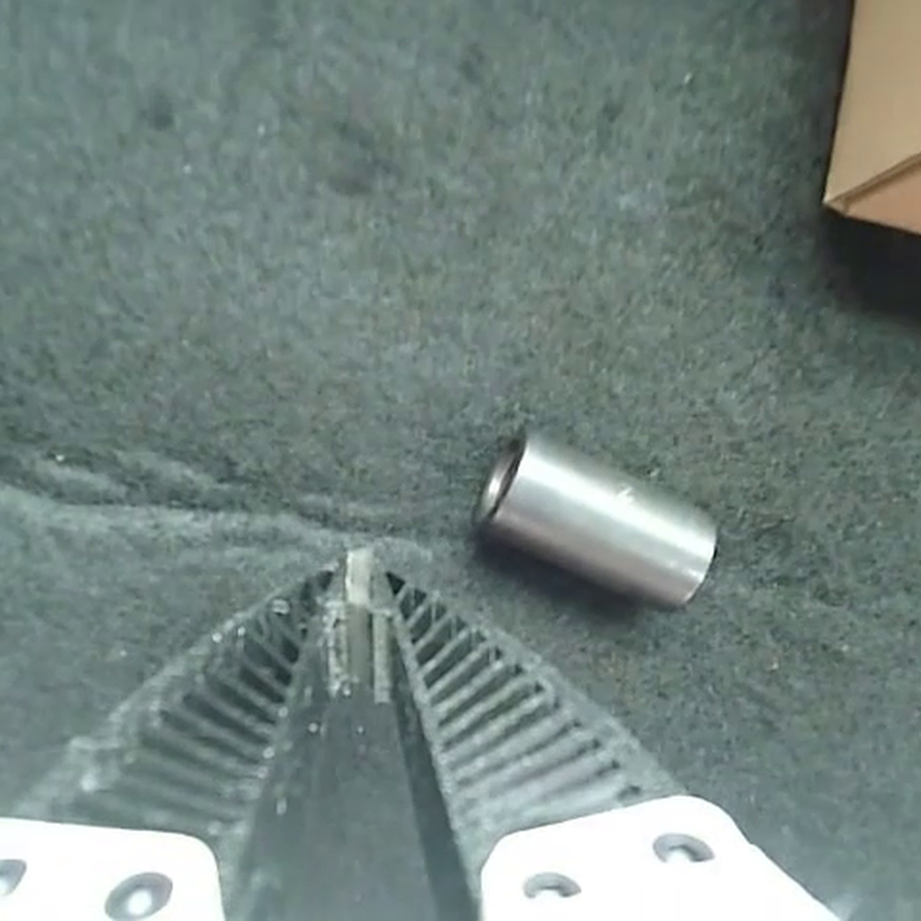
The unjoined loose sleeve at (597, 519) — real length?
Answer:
Probably 35 mm.
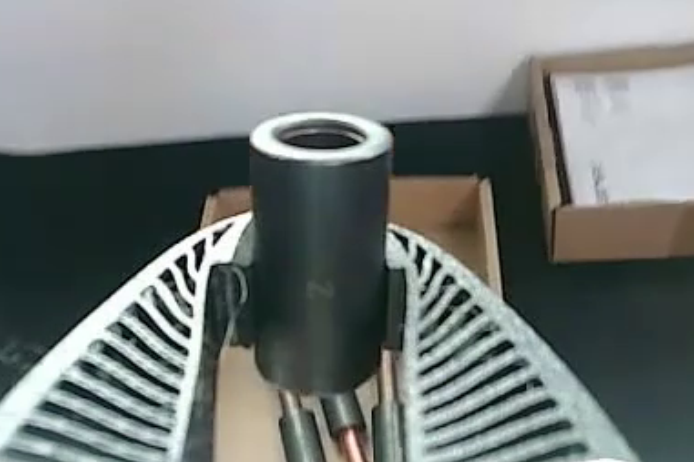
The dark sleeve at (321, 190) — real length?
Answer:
Probably 41 mm.
